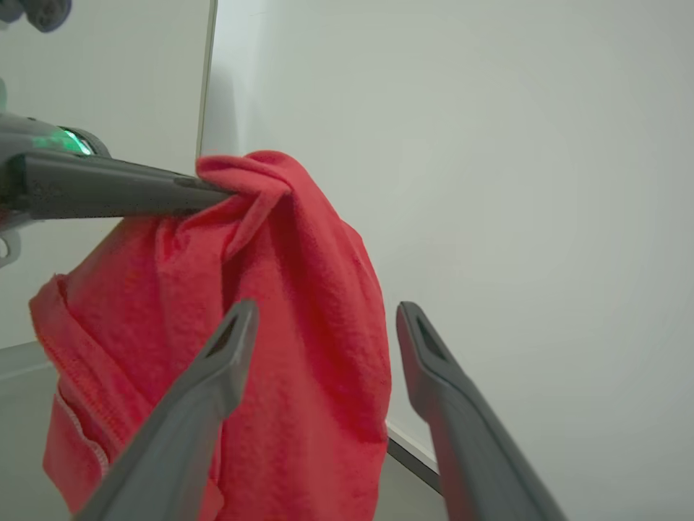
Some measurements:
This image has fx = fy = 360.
The picture puts pixel [174, 356] at a depth of 0.13 metres.
From where the picture was taken, pixel [573, 223] is about 0.52 metres away.
The real-world distance between pixel [92, 457] and pixel [573, 223] is approximately 0.59 metres.
The estimated depth of pixel [677, 424] from the camera is 0.45 metres.
When pixel [369, 100] and pixel [92, 457] are compared by distance to the camera, the closer is pixel [92, 457].
